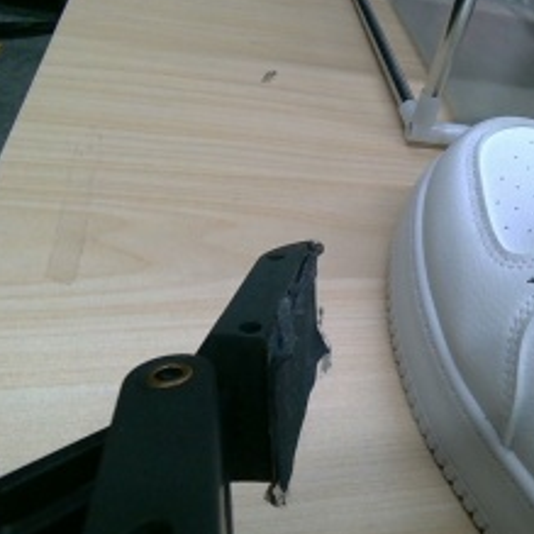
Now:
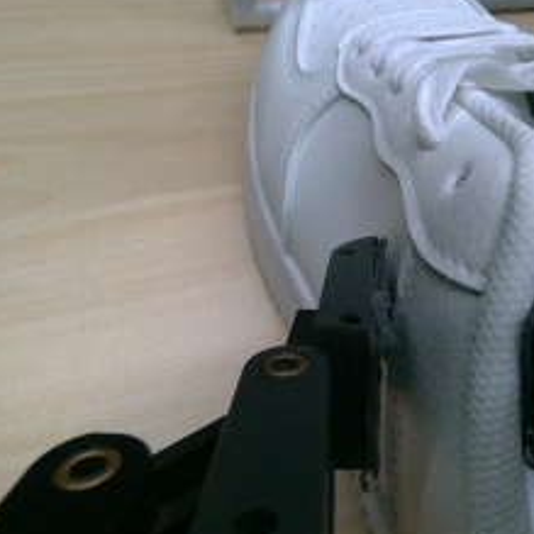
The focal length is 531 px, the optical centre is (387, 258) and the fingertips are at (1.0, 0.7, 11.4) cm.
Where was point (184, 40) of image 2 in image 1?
[364, 143]
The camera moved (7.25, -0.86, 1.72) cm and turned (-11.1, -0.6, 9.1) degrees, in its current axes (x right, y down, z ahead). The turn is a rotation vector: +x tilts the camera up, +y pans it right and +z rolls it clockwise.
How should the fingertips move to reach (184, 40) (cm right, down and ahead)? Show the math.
Match in image 1: (364, 143)
Lens distortion: small
Corrected for the turn = (364, 143) rotated by (11.1, 0.6, -9.1) degrees = (341, 35)
Shift in x = 341 - 184 = 157 px
Pixels from centre = 341 - 387 = -46 px
Depth = (focal length * move right - pixels from centre * move ahead) / shift = (531 * 7.25 - (-46) * 1.72) / 157 = (3849.75 - (-79.12)) / 157 = 3928.87 / 157 = 25.0 cm
Right of the camera: about -9.7 cm
Down from the camera: about -10.4 cm
From the fingertips = (right, down, depth) - fingertips = (-9.7, -10.4, 25.0) - (1.0, 0.7, 11.4) = (-10.7, -11.1, 13.6) cm
Is that point where the fingertips would close? no
